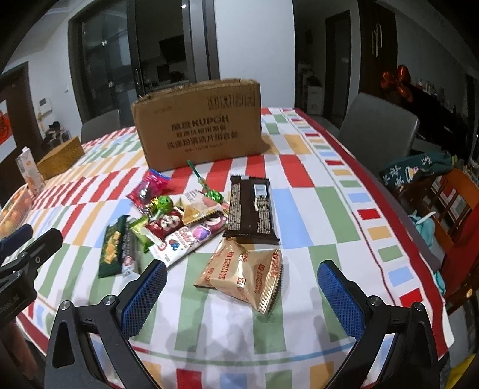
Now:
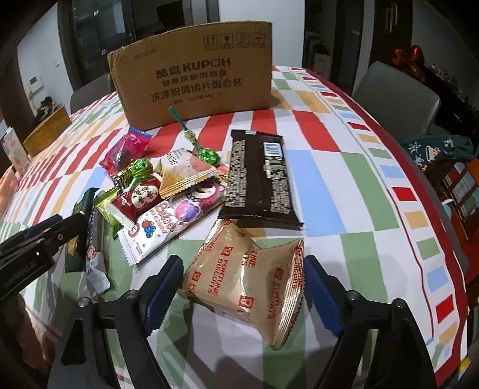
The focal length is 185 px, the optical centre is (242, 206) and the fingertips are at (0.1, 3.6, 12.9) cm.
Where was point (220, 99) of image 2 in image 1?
[221, 148]
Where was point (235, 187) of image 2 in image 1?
[233, 217]
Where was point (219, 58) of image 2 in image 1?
[220, 116]
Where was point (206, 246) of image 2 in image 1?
[215, 253]
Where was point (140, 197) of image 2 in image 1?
[168, 223]
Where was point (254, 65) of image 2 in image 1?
[247, 120]
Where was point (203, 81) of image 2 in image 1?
[208, 134]
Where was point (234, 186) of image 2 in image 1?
[233, 216]
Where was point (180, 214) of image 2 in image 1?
[196, 235]
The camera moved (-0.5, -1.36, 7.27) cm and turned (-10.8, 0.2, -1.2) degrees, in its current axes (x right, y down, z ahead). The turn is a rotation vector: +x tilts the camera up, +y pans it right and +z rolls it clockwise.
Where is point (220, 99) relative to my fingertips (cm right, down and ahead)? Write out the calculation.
Match in image 1: (221, 148)
Lens distortion: too large to triangulate
Depth ≈ 24.3 cm
Right of the camera ≈ -3.2 cm
Down from the camera ≈ -16.1 cm
From the fingertips = (right, down, depth) - fingertips = (-3.2, -16.1, 24.3) - (0.1, 3.6, 12.9) = (-3.3, -19.7, 11.4) cm
Between the fingers? no
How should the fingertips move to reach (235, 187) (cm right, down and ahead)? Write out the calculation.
Match in image 1: (233, 217)
Lens distortion: small
Without the rotation = (233, 217) rotated by (10.8, -0.2, 1.2) degrees = (232, 182)
Shift in y = 182 - 187 = -5 px, too small to triangulate
Depth ≈ 14.1 cm
Right of the camera = (x - centre x) · depth / focal length = (235 - 242) · 14.1 / 185 = -0.5 cm
Down from the camera = (y - centre y) · depth / focal length = (187 - 206) · 14.1 / 185 = -1.4 cm
From the fingertips = (right, down, depth) - fingertips = (-0.5, -1.4, 14.1) - (0.1, 3.6, 12.9) = (-0.6, -5.0, 1.2) cm
Between the fingers? no
